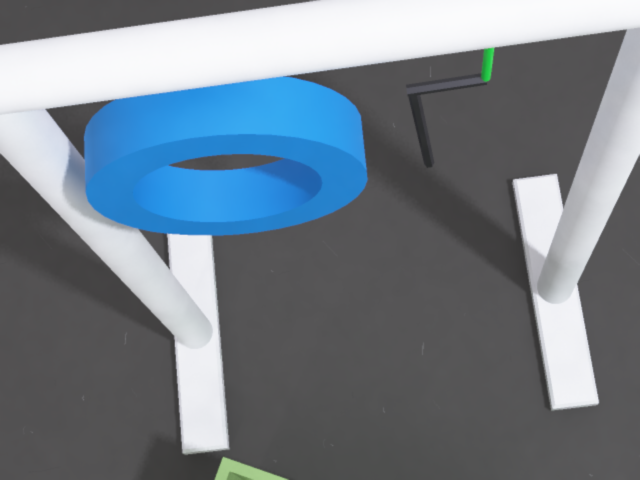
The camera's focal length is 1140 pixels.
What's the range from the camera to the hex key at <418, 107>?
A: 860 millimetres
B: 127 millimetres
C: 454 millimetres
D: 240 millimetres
C: 454 millimetres

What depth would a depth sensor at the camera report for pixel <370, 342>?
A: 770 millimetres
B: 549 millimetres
A: 770 millimetres

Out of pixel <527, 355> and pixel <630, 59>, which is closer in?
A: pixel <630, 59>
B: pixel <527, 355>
A: pixel <630, 59>

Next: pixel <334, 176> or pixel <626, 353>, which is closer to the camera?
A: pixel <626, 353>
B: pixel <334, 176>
B: pixel <334, 176>

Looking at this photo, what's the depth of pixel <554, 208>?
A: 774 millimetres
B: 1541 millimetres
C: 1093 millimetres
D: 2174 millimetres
A: 774 millimetres

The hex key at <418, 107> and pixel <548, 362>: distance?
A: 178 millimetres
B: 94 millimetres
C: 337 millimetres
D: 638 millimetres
C: 337 millimetres

